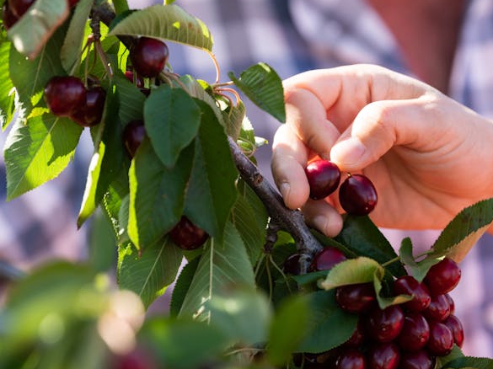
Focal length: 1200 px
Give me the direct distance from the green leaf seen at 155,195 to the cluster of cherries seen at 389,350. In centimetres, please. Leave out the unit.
17.0
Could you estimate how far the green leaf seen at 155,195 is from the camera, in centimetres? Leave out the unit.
66.5
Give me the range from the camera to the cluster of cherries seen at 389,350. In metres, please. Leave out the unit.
0.718
